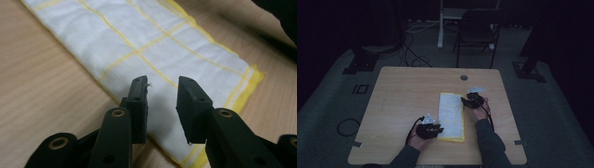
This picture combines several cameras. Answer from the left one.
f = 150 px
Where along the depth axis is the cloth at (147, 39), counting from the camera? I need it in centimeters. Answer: Approximately 15.8 centimeters
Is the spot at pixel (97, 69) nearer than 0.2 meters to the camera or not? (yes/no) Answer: Yes
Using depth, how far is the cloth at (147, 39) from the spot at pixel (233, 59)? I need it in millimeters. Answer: Approximately 90 millimeters
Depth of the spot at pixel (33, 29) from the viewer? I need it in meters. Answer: Approximately 0.135 meters
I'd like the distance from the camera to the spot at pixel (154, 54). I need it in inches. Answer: Approximately 5.9 inches
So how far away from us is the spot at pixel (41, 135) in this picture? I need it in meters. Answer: Approximately 0.093 meters
